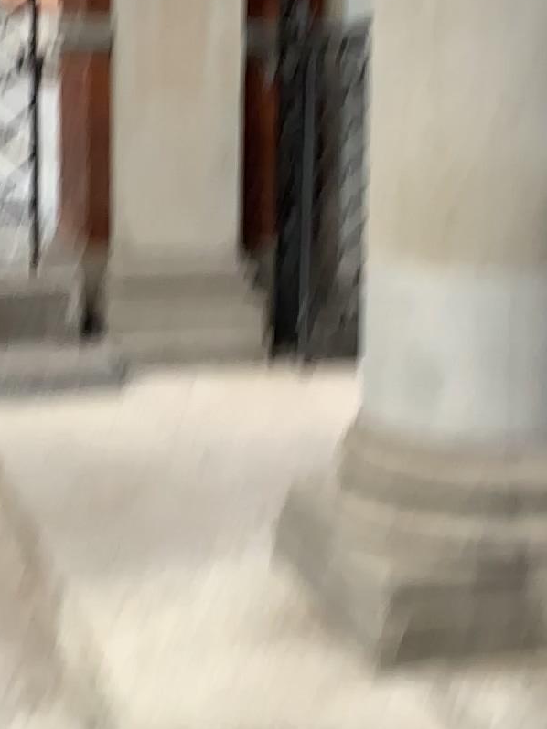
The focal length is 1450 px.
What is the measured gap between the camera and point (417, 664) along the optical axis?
2.55 meters

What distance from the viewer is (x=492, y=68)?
8.20ft

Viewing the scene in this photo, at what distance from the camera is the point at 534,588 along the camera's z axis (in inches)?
104

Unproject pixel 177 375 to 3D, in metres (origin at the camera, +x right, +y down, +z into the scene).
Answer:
(-0.29, 0.03, 4.39)

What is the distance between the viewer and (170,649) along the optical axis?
2597 mm

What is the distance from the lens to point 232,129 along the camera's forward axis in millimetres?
4719

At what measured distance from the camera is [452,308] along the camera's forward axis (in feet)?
8.48

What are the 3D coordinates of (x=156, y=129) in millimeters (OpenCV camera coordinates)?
(-370, -744, 4565)

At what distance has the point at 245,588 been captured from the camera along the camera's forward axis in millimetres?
2844

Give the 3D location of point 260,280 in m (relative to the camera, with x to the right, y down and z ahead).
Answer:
(-0.05, -0.29, 4.95)

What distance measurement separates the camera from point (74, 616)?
109 inches

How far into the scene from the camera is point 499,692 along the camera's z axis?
2.46 meters
